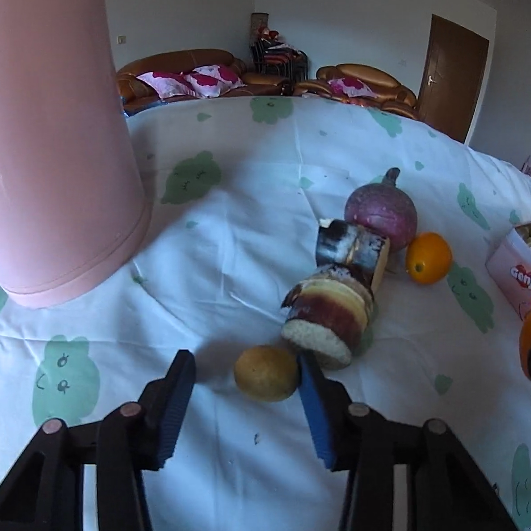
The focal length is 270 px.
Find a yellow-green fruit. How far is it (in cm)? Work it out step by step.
Location: (266, 373)
Endpoints: (233, 373), (298, 373)
Apparent size = 298 - 233 = 65 px
True size ~ 2.6 cm
Distance from the camera = focal length * true size / apparent size = 270 * 2.6 / 65 = 10.8 cm
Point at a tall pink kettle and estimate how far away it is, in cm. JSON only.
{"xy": [67, 224], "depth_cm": 12.6}
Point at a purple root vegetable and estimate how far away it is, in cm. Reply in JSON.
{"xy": [382, 208], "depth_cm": 14.5}
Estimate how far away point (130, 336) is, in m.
0.131
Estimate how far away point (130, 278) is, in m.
0.157
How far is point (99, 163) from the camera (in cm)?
12.8
